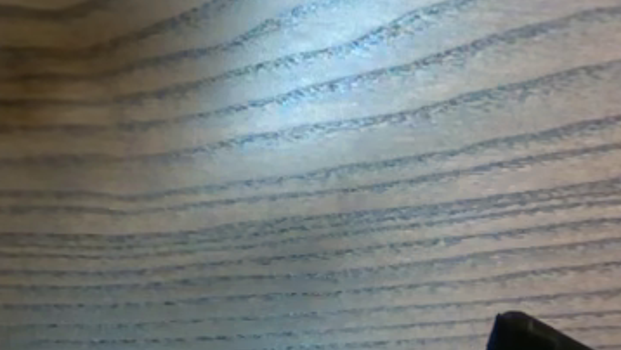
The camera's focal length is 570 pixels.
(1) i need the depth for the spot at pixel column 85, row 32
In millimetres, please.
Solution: about 131 millimetres
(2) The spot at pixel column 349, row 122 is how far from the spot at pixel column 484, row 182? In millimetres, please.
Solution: about 41 millimetres
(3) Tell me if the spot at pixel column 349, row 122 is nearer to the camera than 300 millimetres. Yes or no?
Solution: yes
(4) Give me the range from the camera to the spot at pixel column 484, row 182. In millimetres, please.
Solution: about 161 millimetres
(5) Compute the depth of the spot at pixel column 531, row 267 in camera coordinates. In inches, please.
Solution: about 6.7 inches
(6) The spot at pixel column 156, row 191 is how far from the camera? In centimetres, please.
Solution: about 14.3 centimetres
